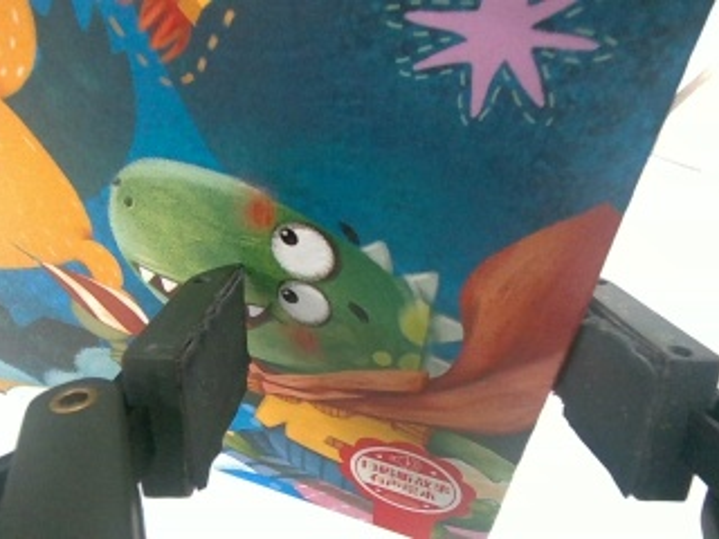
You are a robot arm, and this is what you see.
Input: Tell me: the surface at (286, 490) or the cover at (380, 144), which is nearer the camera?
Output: The cover at (380, 144).
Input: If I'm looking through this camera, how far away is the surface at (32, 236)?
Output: Roughly 117 millimeters.
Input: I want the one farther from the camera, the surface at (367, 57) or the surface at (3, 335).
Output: The surface at (3, 335).
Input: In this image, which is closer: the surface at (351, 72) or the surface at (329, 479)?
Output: The surface at (351, 72).
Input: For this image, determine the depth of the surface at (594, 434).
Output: Roughly 82 millimeters.
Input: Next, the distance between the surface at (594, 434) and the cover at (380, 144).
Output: Roughly 59 millimeters.
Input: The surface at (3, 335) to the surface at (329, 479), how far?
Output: Roughly 125 millimeters.
